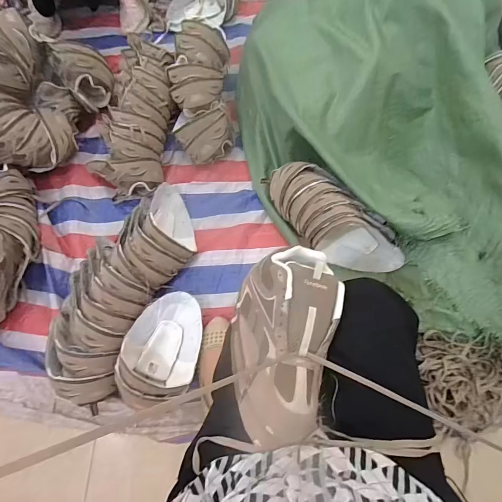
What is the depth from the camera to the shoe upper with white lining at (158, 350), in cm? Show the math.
Edges: (176, 292), (141, 408)
Real size parallel to the image plane ~ 28.3 cm
Apparent size = sqrt((176 - 141)**2 + (408 - 292)**2) = 121 px
Focal length ~ 320 px
Depth = focal length * real size / apparent size = 320 * 28.3 / 121 = 74.8 cm
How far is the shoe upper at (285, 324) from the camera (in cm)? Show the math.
Edges: (304, 247), (261, 447)
Real size parallel to the image plane ~ 26.3 cm
Apparent size = sqrt((304 - 261)**2 + (447 - 247)**2) = 205 px
Depth = focal length * real size / apparent size = 320 * 26.3 / 205 = 41.1 cm
